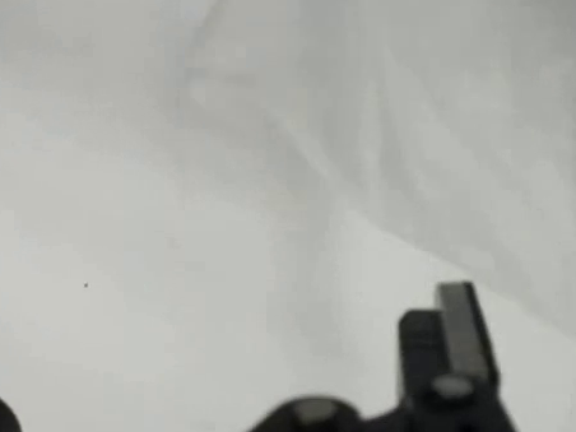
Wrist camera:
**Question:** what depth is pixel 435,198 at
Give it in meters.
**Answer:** 0.373 m.

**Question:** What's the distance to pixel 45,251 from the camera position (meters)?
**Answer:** 0.482 m.

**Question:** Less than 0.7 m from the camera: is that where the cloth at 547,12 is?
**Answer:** Yes.

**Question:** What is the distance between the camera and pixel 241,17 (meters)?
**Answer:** 0.387 m.

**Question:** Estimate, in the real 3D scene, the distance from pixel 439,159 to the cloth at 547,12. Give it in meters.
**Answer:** 0.072 m.

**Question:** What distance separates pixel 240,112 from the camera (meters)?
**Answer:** 0.408 m.

